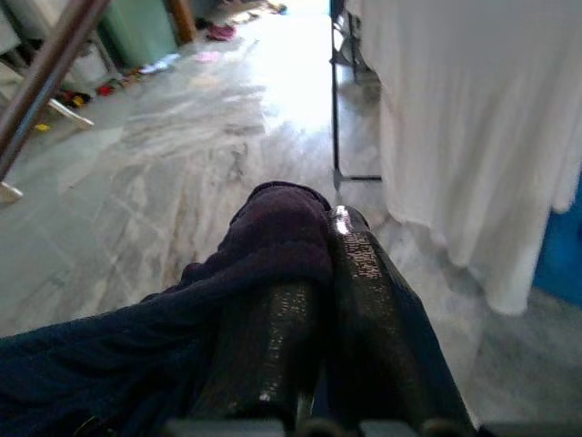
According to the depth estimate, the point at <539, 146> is 51.4 cm from the camera.
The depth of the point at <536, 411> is 74.6 cm.
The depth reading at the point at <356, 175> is 125.5 cm.
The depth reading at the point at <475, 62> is 54.6 cm.
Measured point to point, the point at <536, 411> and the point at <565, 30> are 71.4 cm apart.
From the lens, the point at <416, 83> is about 65.6 cm away.
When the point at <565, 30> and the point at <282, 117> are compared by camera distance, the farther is the point at <282, 117>.
